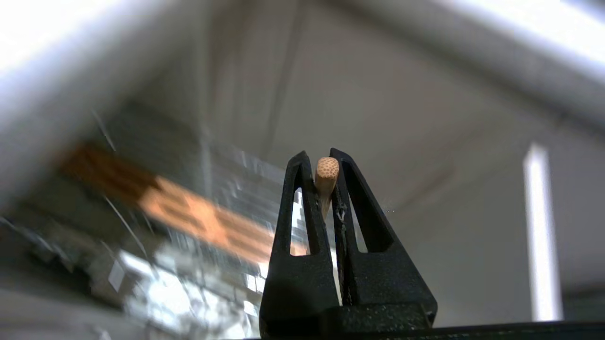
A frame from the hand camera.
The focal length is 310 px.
Say the depth of the point at [566, 297]. Answer in cm. Roughly is fine.
63
Camera-to-point at [301, 139] range, in cm? Roughly is fine.
55
From where this photo was taken, how far away is the point at [577, 296], in cm? Roughly is fine.
61
i need the depth for the point at [586, 307]
Answer in cm. Roughly is fine.
59
